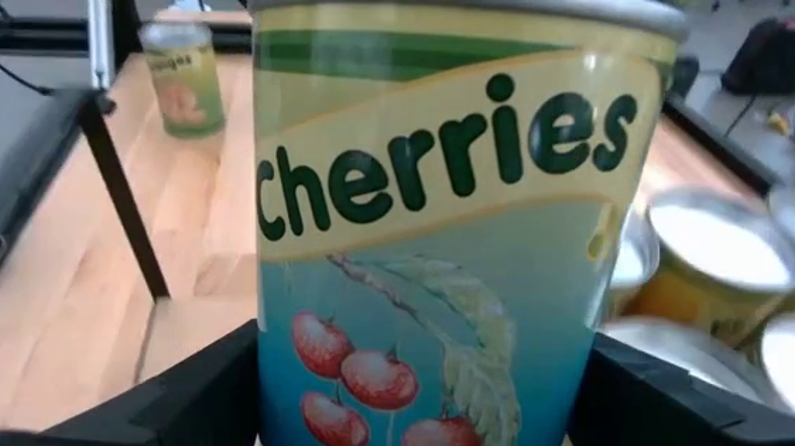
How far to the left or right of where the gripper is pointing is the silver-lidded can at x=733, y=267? Right by 14.7 cm.
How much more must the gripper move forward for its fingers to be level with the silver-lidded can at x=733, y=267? 8.7 cm.
